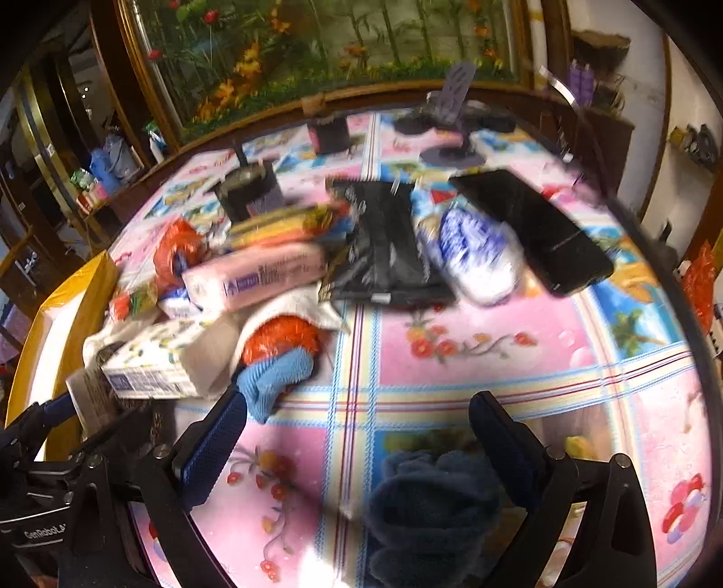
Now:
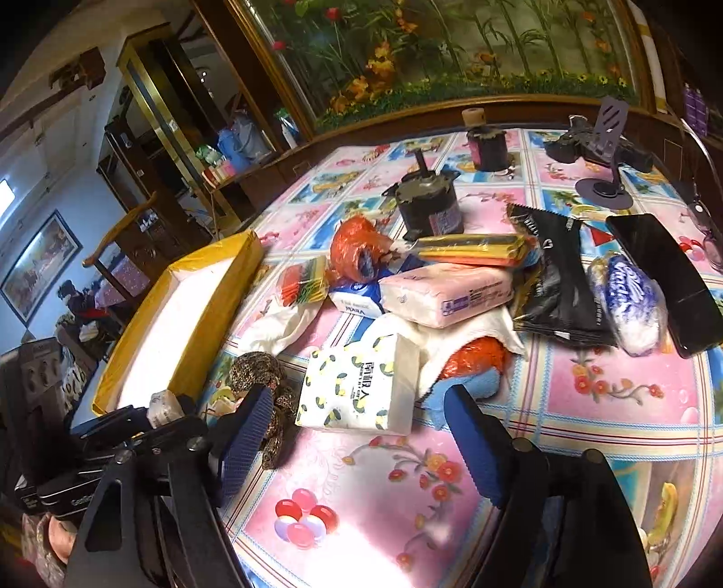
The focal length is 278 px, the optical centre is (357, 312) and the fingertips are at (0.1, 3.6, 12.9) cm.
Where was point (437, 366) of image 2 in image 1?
[237, 355]
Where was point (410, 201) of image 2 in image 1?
[226, 194]
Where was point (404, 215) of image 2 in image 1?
[225, 211]
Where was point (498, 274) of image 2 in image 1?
[301, 248]
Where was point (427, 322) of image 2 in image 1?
[218, 308]
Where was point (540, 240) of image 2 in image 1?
[355, 207]
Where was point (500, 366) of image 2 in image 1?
[313, 344]
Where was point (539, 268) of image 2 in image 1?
[355, 235]
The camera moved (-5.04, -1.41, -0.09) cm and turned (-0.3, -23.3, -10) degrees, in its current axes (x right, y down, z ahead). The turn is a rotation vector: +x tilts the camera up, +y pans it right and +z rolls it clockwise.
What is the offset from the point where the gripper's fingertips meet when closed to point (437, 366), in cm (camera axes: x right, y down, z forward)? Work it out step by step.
Same point in image 1: (237, 355)
Lens distortion: too large to triangulate
Depth by eye ~ 14.4 cm
Right of the camera ~ 4.4 cm
Down from the camera ~ 2.9 cm
From the fingertips = (right, down, depth) - fingertips = (4.4, 2.9, 14.4) - (0.1, 3.6, 12.9) = (4.3, -0.7, 1.5) cm
Between the fingers? no
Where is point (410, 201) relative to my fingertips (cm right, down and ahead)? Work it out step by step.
Same point in image 1: (226, 194)
Lens distortion: too large to triangulate
Depth by eye ~ 22.6 cm
Right of the camera ~ 4.7 cm
Down from the camera ~ -9.7 cm
From the fingertips = (right, down, depth) - fingertips = (4.7, -9.7, 22.6) - (0.1, 3.6, 12.9) = (4.6, -13.3, 9.7) cm
Between the fingers? no
